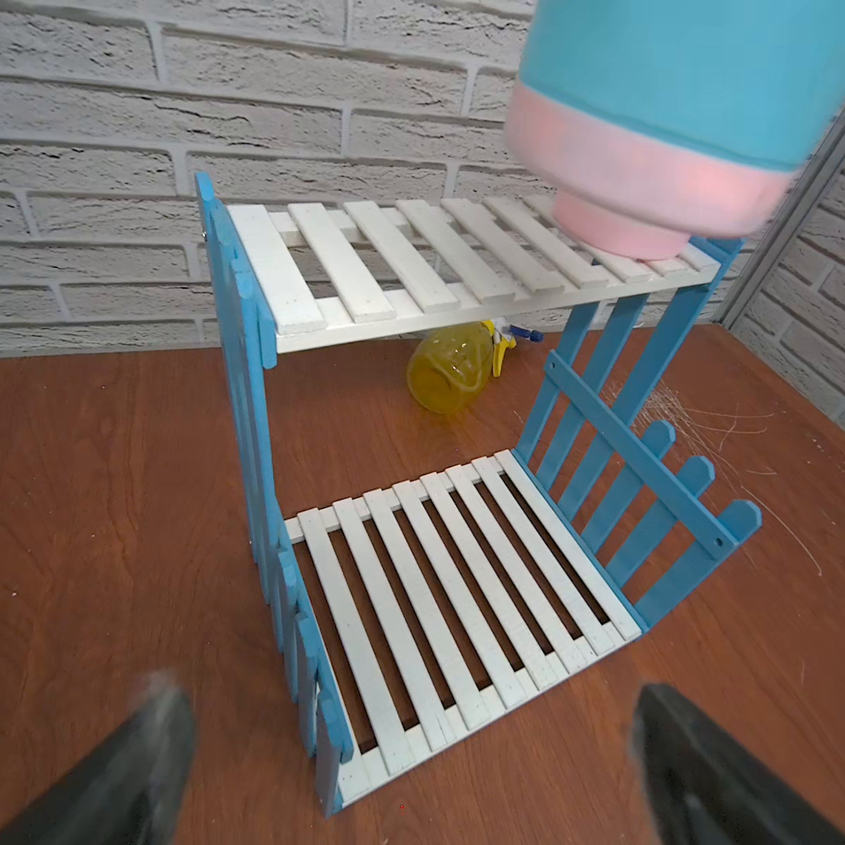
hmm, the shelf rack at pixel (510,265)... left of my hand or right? right
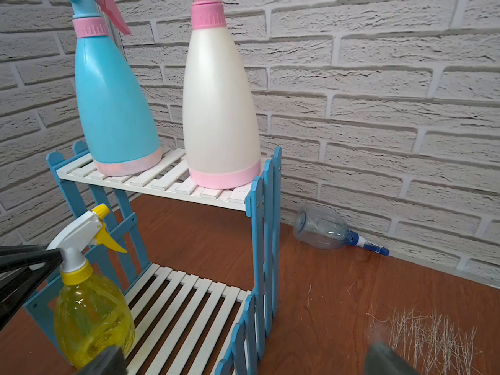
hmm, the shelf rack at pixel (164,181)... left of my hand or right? left
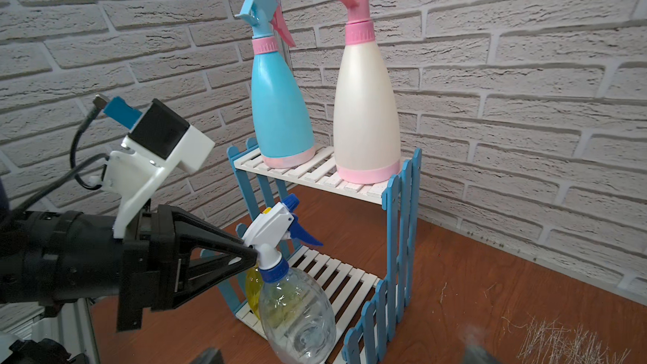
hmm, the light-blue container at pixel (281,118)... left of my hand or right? left
